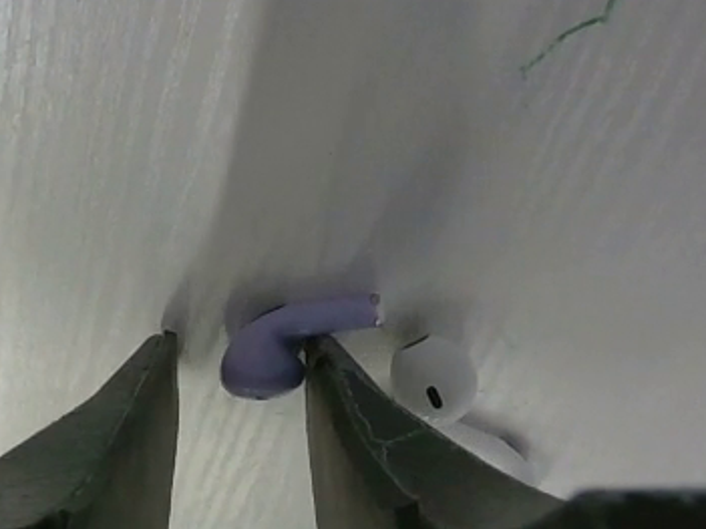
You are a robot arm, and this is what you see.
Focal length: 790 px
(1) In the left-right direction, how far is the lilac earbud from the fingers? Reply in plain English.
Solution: Roughly 0.4cm right.
